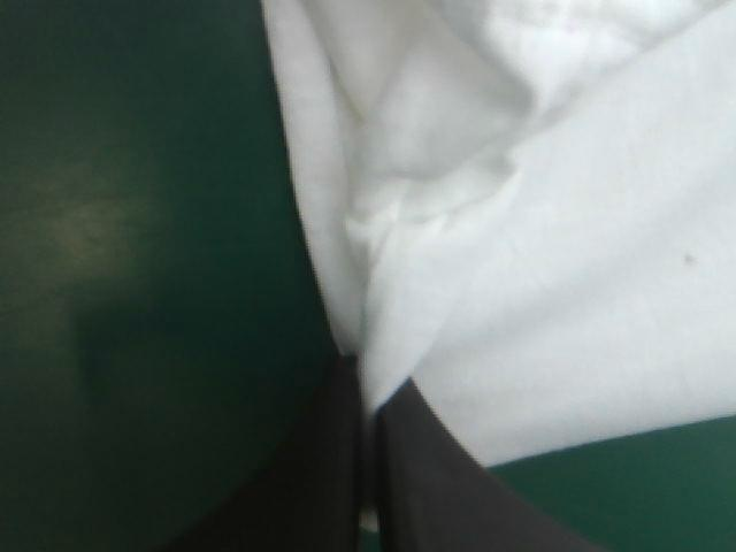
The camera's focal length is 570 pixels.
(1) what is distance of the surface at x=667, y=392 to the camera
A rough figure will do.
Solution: 12 centimetres
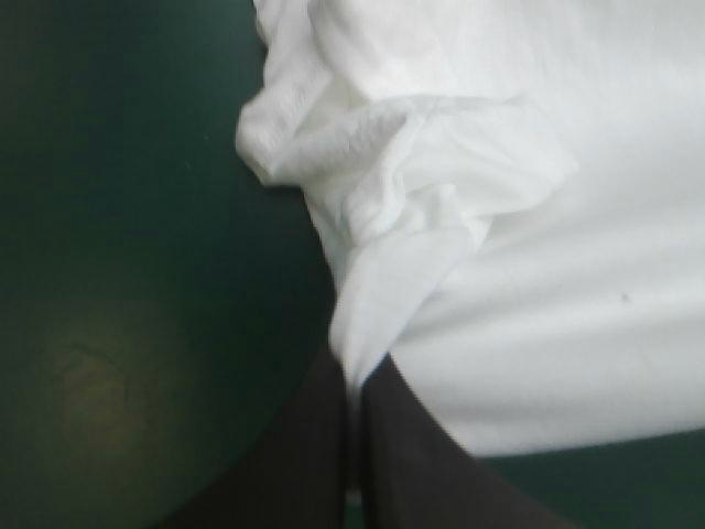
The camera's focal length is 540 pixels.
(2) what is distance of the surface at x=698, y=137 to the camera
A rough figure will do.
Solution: 23 centimetres
